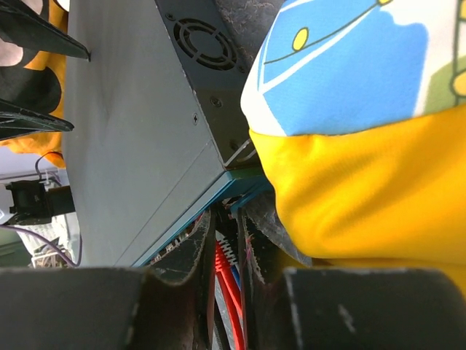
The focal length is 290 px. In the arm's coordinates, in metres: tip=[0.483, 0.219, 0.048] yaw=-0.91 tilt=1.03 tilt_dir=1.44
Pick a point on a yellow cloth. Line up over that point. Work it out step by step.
Yellow cloth: pixel (374, 197)
Where the gripper would land: (227, 215)
Error right in the picture ≈ 0.083 m
Error up in the picture ≈ 0.033 m
Picture right, in the arm's axes = (cos(yaw), sin(yaw)) = (cos(-0.91), sin(-0.91)) = (0.614, -0.790)
Picture up, in the arm's axes = (-sin(yaw), cos(yaw)) = (0.790, 0.614)
Move = error right * picture right + error up * picture up = 0.083 * (0.614, -0.790) + 0.033 * (0.790, 0.614) = (0.077, -0.045) m
New position = tip + move = (0.483, 0.219) + (0.077, -0.045) = (0.560, 0.174) m
Distance to move = sqrt(0.077^2 + (-0.045)^2) = 0.089 m
Already lined up (within 0.02 m)? 0.089 >= 0.02, so no
